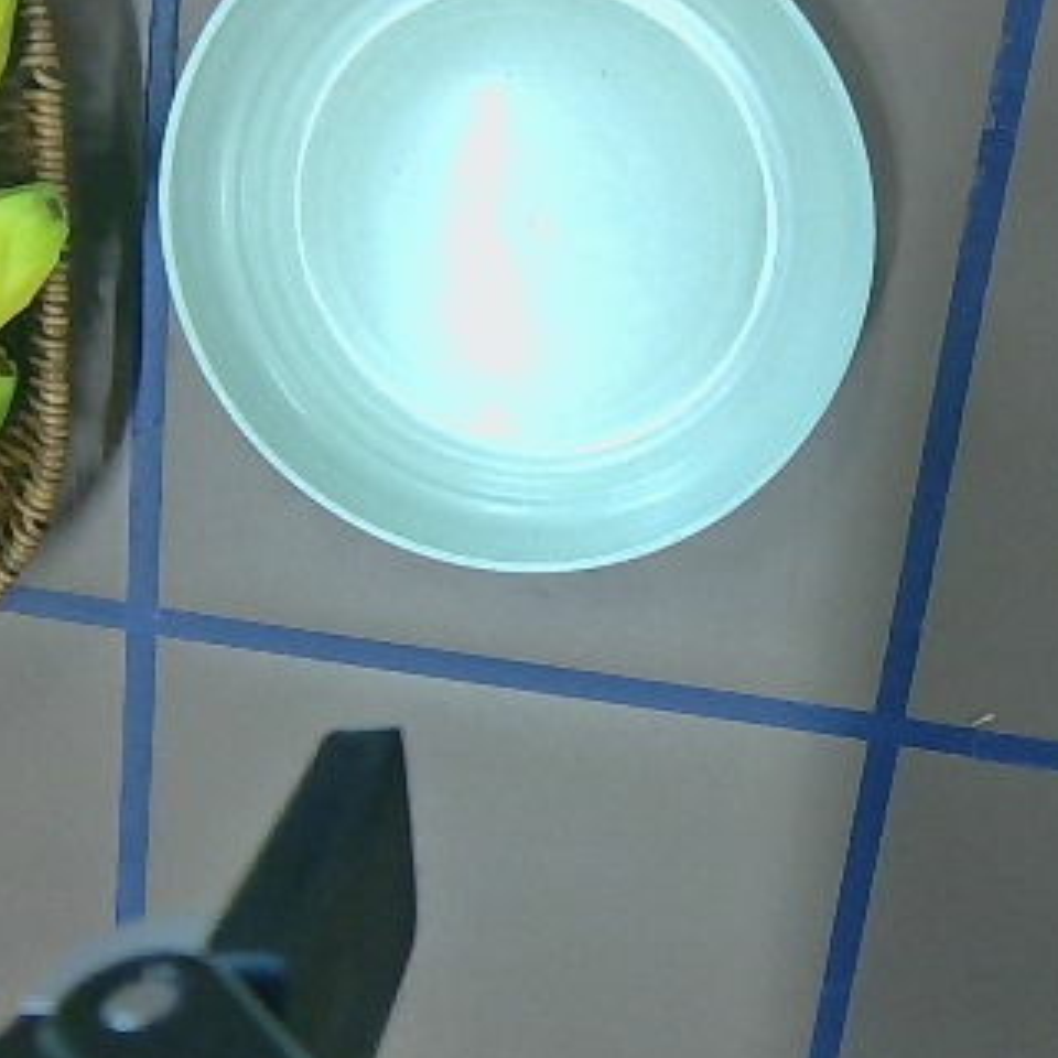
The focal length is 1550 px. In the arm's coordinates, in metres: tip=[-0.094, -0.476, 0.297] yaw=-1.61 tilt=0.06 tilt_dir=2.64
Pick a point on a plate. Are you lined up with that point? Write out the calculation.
Plate: pixel (517, 186)
Where the gripper would land: (848, 267)
Offset right in the picture ≈ -0.093 m
Offset up in the picture ≈ 0.022 m
Picture right, in the arm's axes = (cos(yaw), sin(yaw)) = (cos(-1.61), sin(-1.61)) = (-0.039, -0.999)
Picture up, in the arm's axes = (-sin(yaw), cos(yaw)) = (0.999, -0.039)
Move = offset right × picture right + offset up × picture up = -0.093 × (-0.039, -0.999) + 0.022 × (0.999, -0.039) = (0.026, 0.092) m
New position = tip + move = (-0.094, -0.476) + (0.026, 0.092) = (-0.068, -0.384) m
Distance to move = √(0.026² + 0.092²) = 0.096 m
Lined up (within 0.02 m)? 0.096 ≥ 0.02, so no
